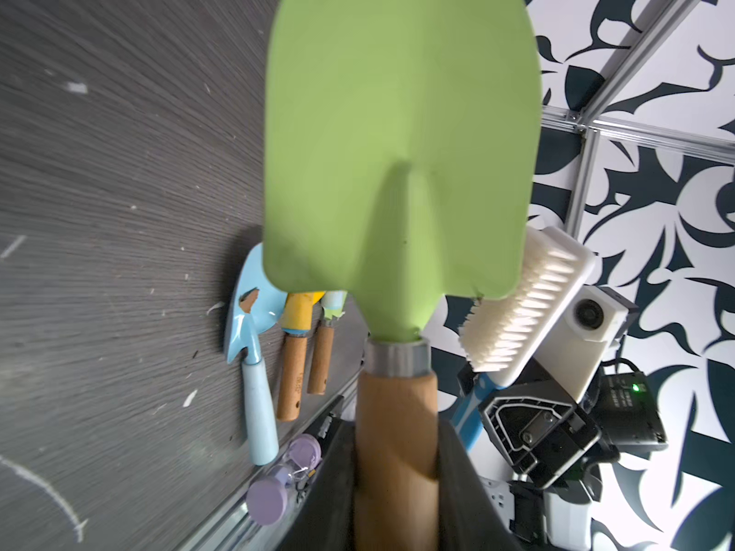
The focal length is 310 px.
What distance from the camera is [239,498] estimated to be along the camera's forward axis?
33.1 centimetres

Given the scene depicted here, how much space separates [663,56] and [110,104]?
840mm

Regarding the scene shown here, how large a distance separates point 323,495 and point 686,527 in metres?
1.094

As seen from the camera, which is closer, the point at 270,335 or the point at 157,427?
the point at 157,427

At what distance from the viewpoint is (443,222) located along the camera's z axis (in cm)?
8.3

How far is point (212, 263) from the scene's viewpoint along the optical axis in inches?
8.21

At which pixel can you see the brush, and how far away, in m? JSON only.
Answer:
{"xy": [522, 305], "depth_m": 0.147}

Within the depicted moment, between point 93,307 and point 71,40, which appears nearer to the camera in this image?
point 71,40

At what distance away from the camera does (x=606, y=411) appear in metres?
0.255

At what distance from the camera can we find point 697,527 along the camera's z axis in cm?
67.2

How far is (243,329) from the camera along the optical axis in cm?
25.1

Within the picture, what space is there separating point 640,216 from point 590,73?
350 mm

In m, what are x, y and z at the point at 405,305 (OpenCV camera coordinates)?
(0.010, 0.007, 0.081)

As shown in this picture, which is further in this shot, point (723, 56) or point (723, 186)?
point (723, 186)

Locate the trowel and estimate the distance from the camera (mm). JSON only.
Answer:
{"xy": [399, 143], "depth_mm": 77}

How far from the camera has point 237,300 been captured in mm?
231

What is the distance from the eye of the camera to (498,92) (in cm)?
7.5

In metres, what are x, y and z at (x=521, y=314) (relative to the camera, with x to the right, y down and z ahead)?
(0.078, 0.018, 0.150)

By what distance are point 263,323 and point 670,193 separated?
0.968 meters
